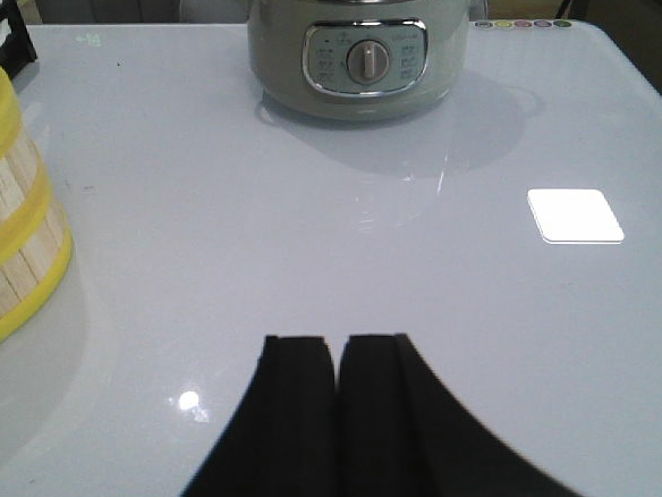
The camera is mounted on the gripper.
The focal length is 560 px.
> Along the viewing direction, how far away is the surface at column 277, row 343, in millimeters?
About 113 millimeters
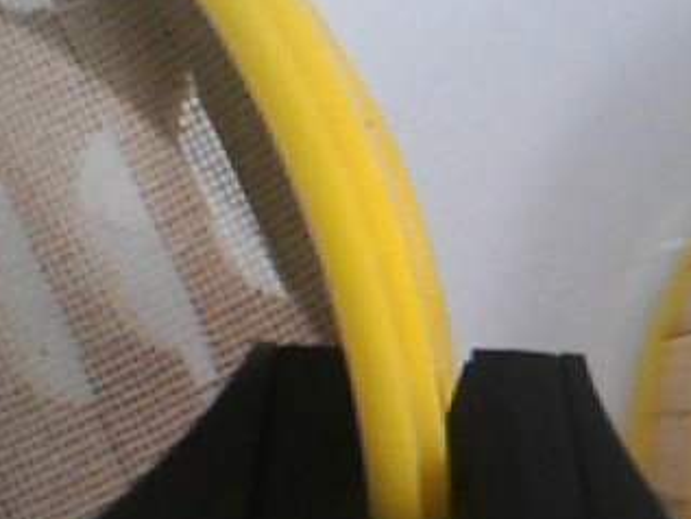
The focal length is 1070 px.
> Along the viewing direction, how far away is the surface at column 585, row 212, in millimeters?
About 273 millimeters
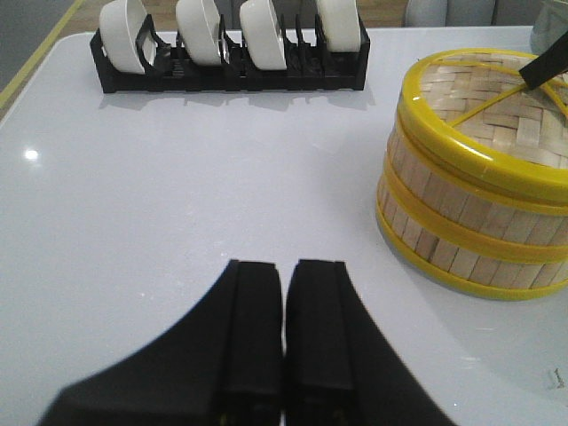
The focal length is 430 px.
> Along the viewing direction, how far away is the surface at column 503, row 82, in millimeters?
About 390 millimeters
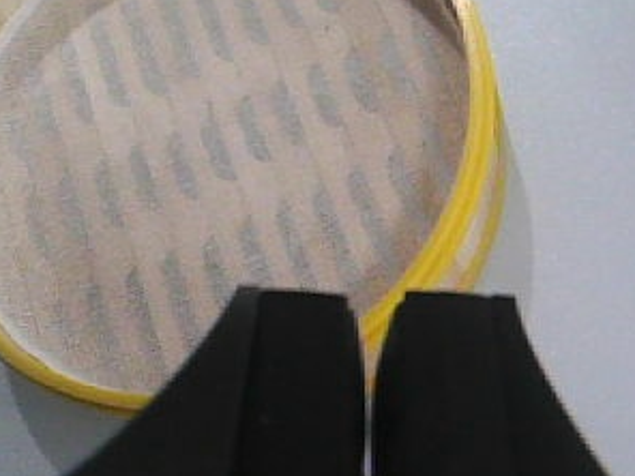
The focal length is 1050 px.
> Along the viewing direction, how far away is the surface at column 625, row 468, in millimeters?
About 376 millimeters
